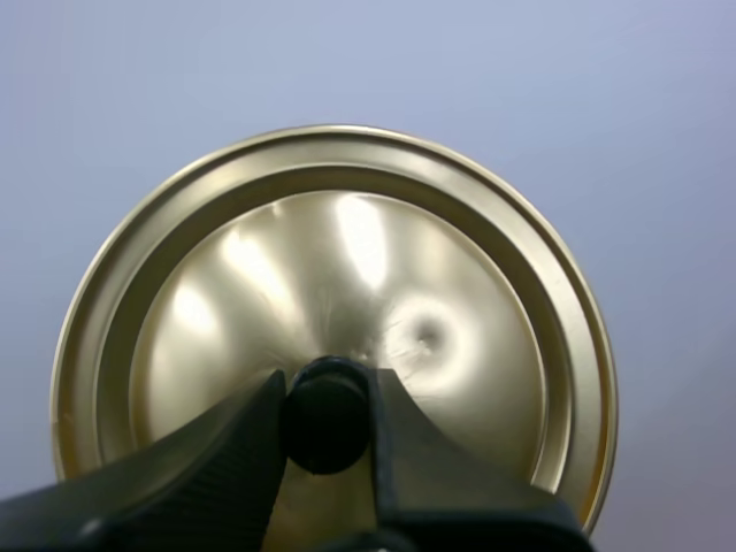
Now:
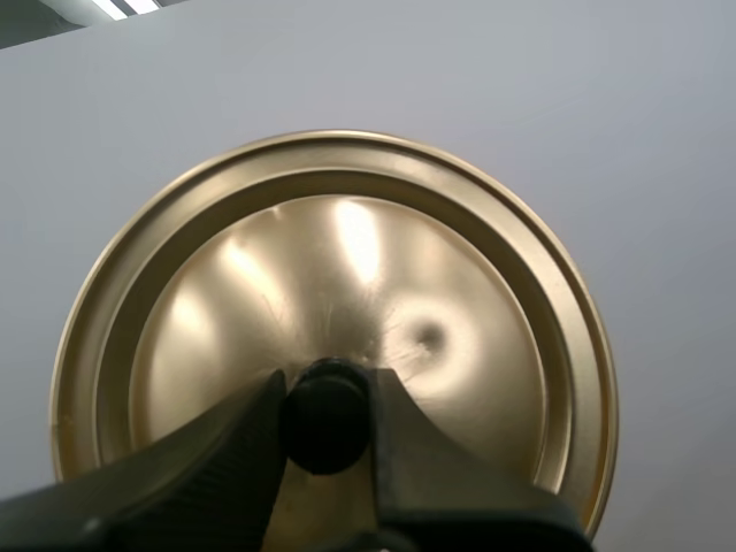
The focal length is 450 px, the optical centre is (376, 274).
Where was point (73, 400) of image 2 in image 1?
moved
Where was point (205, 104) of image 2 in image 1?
[160, 28]
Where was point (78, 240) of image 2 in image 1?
[21, 180]
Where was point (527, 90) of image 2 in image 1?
[514, 24]
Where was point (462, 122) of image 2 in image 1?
[445, 58]
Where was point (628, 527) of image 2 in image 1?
hidden
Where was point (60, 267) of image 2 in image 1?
[1, 209]
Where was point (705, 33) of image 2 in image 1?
out of view
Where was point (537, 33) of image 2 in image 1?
out of view
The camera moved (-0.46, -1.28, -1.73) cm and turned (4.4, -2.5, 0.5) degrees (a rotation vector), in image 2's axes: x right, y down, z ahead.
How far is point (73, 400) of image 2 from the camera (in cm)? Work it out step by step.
In image 1: it moved, so can't triangulate
Depth ≈ 13.4 cm
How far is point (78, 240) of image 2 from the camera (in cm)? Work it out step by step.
In image 1: (21, 180)
Lens distortion: small
Without the rotation = (21, 180) rotated by (-4.4, 2.5, -0.5) degrees = (55, 221)
Shift in x = 55 − 78 = -23 px
Pixels from centre = 55 − 376 = -321 px
Depth = (focal length × move right − pixels from centre × move ahead) / shift = (450 × (-0.46) − (-321) × (-1.73)) / (-23) = (-207 − 555.33) / (-23) = -762.33 / (-23) = 33.1 cm
